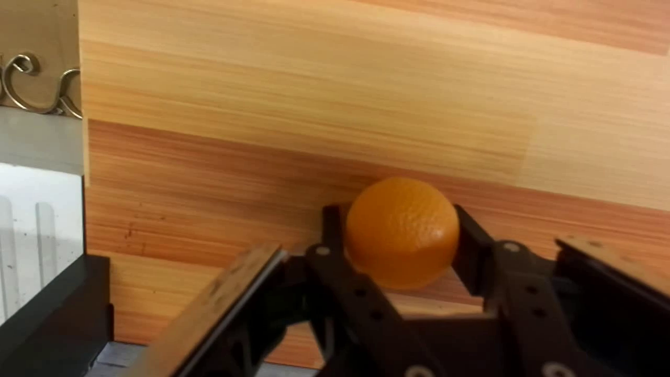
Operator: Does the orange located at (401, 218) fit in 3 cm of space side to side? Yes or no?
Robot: No.
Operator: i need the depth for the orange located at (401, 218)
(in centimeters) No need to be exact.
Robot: 14 cm.
